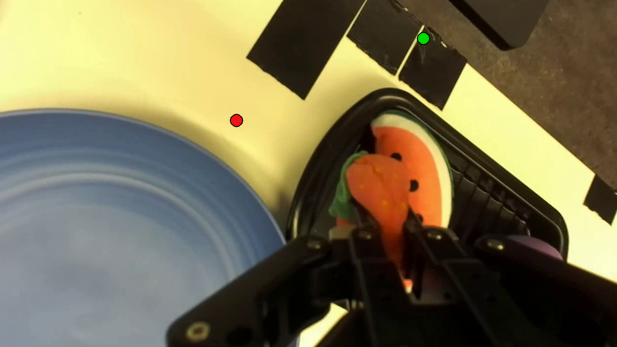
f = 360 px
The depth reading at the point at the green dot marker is 29 cm.
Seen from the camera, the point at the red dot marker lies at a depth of 25 cm.
